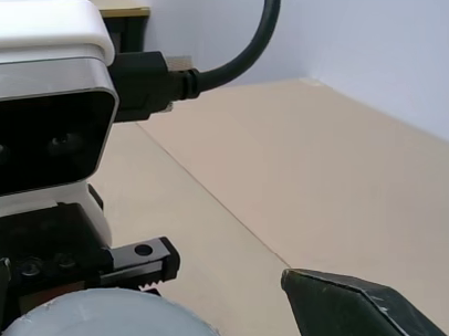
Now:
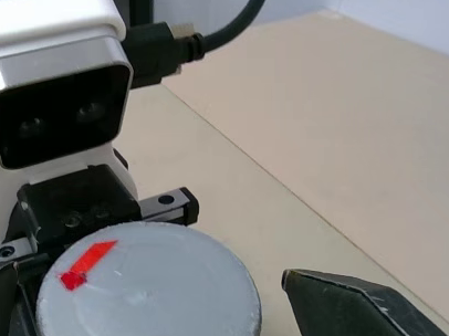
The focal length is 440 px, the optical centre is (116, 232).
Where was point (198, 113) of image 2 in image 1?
[180, 163]
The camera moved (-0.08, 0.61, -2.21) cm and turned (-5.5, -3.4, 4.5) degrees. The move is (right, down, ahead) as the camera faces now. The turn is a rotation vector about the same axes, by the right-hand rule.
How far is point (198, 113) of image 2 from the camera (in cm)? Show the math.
Match in image 1: (180, 163)
Lens distortion: small
With the camera's turn undone = (180, 163) rotated by (5.5, 3.4, -4.5) degrees = (201, 112)
Shift in x = 201 - 198 = 3 px, too small to triangulate
Depth by eye ~ 54.0 cm
